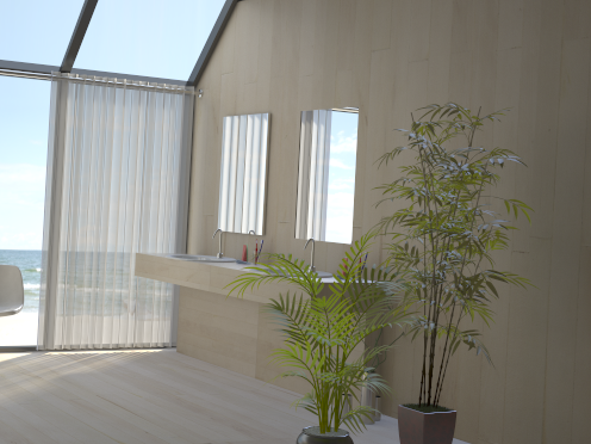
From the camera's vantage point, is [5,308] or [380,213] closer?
[380,213]

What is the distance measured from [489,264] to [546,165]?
0.63 meters

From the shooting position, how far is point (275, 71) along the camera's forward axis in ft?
24.5

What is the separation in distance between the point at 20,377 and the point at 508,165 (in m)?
3.38

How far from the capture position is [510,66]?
554cm

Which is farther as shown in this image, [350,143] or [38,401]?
[350,143]

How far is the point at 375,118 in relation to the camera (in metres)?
6.48

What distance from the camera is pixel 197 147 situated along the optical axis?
8.42 meters

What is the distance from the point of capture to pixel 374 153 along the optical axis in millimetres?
6477

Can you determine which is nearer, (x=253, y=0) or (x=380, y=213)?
(x=380, y=213)

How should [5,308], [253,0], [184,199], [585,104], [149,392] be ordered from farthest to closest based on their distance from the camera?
[184,199], [253,0], [5,308], [149,392], [585,104]

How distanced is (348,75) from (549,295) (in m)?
2.15

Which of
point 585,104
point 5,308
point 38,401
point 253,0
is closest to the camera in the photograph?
point 585,104

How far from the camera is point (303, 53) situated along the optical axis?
717 cm

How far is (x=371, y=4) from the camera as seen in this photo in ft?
21.5

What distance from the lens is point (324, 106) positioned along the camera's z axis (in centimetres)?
694

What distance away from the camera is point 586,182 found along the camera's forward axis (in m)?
5.10

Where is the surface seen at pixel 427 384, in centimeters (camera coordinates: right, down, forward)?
(73, 91, 600)

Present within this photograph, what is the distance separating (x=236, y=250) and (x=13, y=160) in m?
10.8

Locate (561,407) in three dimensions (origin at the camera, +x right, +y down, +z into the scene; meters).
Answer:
(1.27, 0.89, 5.19)

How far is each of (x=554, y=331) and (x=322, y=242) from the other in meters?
2.03

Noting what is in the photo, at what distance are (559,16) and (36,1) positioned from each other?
1389 cm

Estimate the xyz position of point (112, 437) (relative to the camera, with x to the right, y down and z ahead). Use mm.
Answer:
(-918, 1077, 5270)
